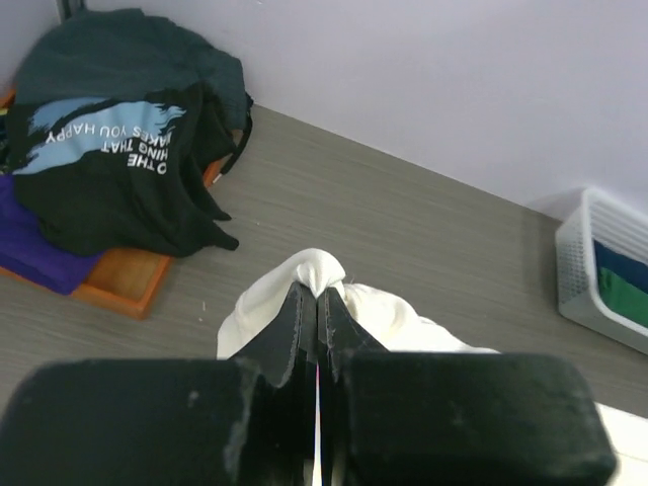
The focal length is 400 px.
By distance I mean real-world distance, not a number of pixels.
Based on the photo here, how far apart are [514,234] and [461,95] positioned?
299mm

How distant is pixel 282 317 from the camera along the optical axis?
4.21 inches

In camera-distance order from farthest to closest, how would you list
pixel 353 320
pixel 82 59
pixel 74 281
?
pixel 82 59 > pixel 74 281 > pixel 353 320

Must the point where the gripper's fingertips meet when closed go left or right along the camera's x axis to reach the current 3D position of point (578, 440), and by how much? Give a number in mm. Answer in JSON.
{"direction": "right", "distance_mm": 23}

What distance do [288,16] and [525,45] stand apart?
323mm

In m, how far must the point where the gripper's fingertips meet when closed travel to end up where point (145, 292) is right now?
0.354

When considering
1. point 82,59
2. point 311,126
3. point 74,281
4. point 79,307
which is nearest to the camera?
point 74,281

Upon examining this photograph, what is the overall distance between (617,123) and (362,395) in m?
0.755

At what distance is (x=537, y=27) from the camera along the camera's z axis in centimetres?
50.5

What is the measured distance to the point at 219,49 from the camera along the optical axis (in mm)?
600

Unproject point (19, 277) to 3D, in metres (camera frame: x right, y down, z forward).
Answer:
(-0.347, 0.037, 0.446)

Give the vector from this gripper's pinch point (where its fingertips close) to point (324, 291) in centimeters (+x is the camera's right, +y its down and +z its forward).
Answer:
(0.3, -0.3, -1.7)

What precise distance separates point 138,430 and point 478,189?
2.688ft

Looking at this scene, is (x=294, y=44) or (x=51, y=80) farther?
(x=294, y=44)

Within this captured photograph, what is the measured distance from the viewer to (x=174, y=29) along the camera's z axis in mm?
555

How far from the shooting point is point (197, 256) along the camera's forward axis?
52.8cm

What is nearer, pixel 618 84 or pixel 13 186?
pixel 13 186

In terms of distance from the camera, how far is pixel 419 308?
0.609m

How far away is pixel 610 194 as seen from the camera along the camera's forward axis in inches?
29.16

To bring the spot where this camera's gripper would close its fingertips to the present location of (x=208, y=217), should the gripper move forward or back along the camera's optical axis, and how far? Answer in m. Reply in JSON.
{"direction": "forward", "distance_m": 0.290}

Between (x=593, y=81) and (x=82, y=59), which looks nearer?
(x=82, y=59)

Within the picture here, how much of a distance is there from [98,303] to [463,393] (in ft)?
1.633

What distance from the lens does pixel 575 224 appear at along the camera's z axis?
713mm

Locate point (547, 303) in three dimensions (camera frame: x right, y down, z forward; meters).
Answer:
(0.399, 0.104, 0.707)

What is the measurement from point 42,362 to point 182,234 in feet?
0.658

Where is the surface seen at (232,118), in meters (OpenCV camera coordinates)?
(-0.129, -0.175, 0.551)

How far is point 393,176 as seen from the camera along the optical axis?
2.336 feet
